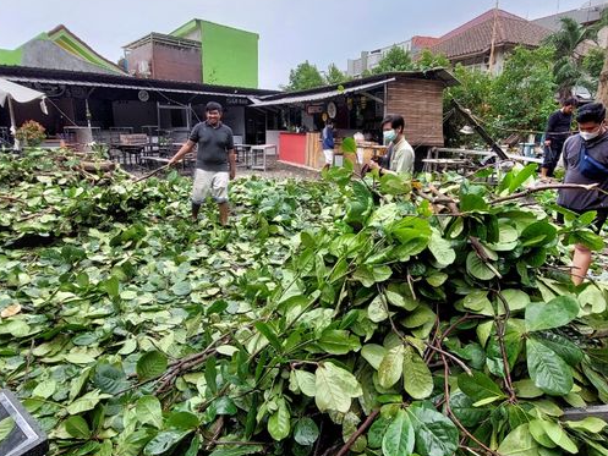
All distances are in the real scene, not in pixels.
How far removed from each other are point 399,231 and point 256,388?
90 cm

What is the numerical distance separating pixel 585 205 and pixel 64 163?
272 inches

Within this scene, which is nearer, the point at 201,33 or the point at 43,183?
the point at 43,183

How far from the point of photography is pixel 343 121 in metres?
14.2

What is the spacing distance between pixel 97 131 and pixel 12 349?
15319 millimetres

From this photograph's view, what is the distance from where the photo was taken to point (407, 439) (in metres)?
1.24

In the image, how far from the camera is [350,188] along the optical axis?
8.25 feet

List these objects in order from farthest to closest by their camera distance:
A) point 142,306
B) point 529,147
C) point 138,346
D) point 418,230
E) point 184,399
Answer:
1. point 529,147
2. point 142,306
3. point 138,346
4. point 184,399
5. point 418,230

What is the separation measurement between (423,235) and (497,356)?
505 millimetres

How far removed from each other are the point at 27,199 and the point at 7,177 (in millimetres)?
1077

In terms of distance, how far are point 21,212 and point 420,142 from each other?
10889mm

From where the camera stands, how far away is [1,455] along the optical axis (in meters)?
0.97

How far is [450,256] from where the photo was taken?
156cm

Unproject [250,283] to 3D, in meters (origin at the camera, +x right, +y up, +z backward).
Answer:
(-0.43, -0.42, -3.06)

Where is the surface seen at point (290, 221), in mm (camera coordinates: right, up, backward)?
(-193, 96, -5101)

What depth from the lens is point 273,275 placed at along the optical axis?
3.30 meters

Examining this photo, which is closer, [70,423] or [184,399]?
[70,423]

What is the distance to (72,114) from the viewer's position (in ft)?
50.5

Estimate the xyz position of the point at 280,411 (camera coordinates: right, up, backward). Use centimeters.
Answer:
(-9, -70, -152)

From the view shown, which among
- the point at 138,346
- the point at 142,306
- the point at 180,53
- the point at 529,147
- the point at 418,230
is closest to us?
the point at 418,230

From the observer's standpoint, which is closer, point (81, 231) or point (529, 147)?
point (81, 231)

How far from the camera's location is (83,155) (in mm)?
6476

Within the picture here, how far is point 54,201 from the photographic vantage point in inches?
193
